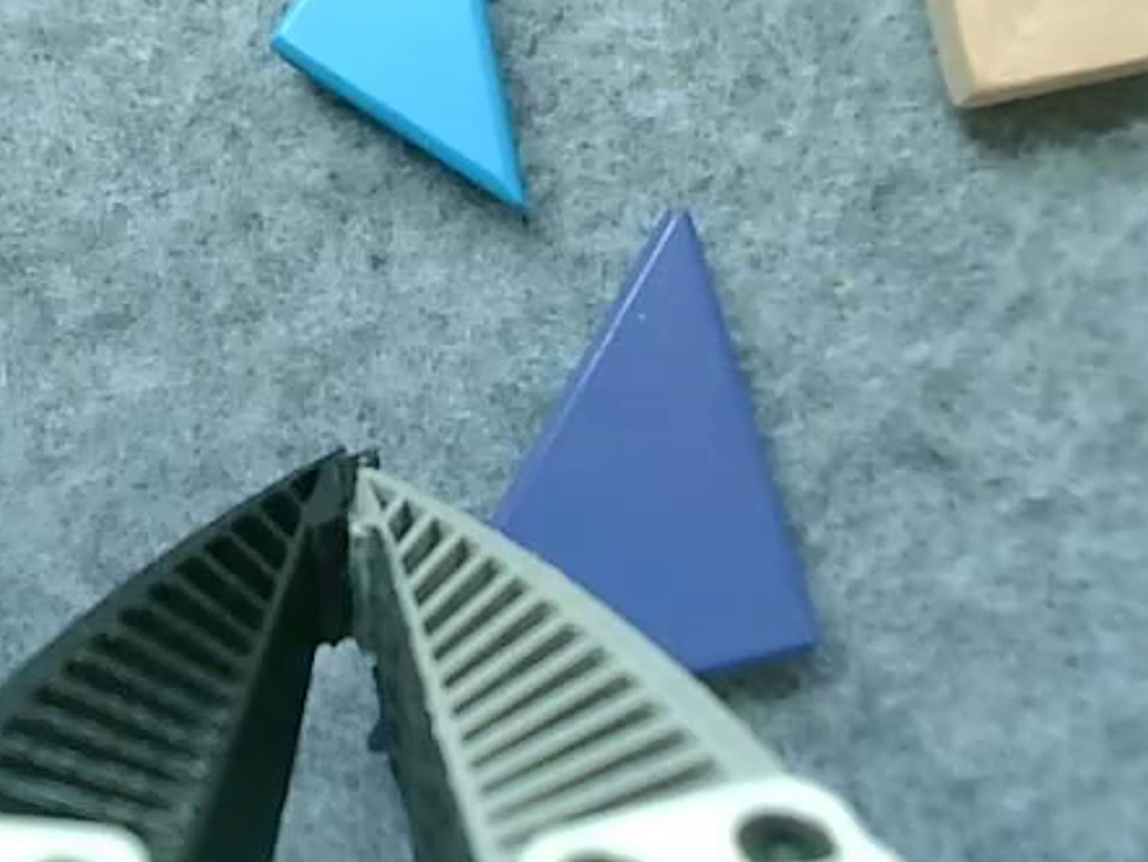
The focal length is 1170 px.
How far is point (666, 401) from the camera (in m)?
0.120
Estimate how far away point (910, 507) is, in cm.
12.4
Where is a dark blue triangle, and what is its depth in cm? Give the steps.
Pixel: (653, 460)
Endpoints: (500, 506), (758, 425)
Apparent size = sqrt((758 - 500)^2 + (506 - 425)^2) = 270 px
Actual size ≈ 2.7 cm
Distance from the camera = focal length * actual size / apparent size = 1170 * 2.7 / 270 = 11.7 cm
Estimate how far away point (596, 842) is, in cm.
7.1
